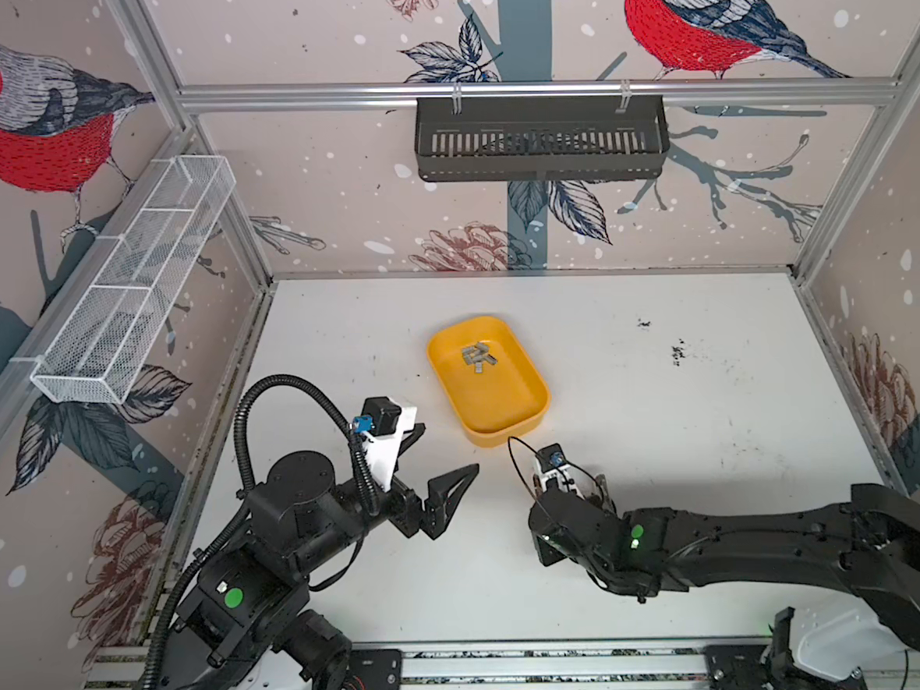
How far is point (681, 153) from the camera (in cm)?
106.6
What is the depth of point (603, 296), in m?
1.218
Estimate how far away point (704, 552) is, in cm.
54.8
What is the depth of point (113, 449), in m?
0.825
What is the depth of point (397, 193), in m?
1.130
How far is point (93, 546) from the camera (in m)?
0.780
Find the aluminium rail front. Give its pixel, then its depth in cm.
(633, 684), 75.9 cm
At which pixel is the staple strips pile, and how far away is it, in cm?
(479, 353), 109.4 cm
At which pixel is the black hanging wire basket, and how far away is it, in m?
(626, 137), 0.952 m
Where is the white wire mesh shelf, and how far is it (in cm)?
(95, 355), 71.1 cm
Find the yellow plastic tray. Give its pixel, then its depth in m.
(498, 398), 1.035 m
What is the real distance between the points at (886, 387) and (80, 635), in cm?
129.7
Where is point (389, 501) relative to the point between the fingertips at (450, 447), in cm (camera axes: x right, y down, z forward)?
-5.5, 3.6, -8.6
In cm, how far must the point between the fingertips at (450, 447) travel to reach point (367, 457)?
12.7
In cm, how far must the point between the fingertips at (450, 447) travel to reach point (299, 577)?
21.7
